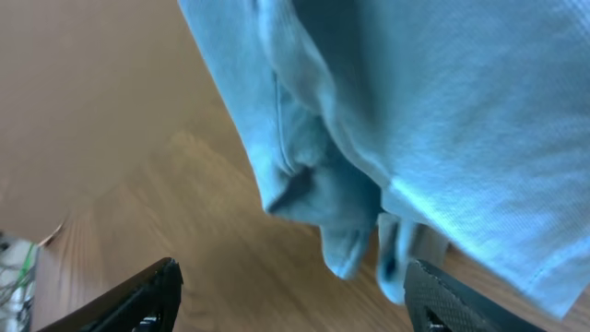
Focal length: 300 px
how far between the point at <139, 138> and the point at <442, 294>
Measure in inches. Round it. approx. 31 in
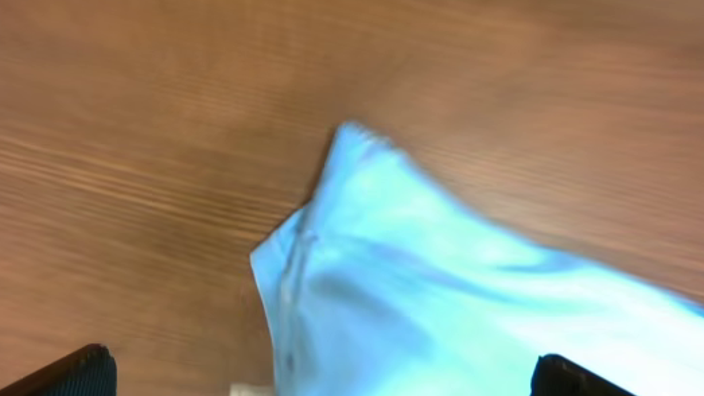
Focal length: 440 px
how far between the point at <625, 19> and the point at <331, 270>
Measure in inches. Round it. approx. 9 in
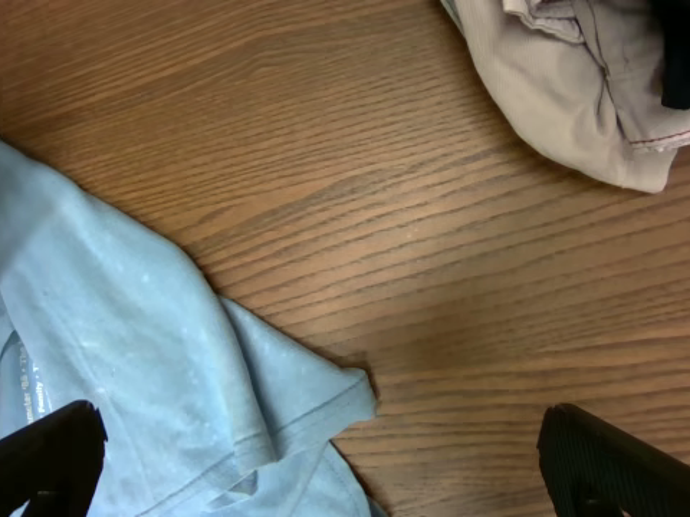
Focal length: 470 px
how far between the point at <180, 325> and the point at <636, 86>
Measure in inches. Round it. approx. 11 in
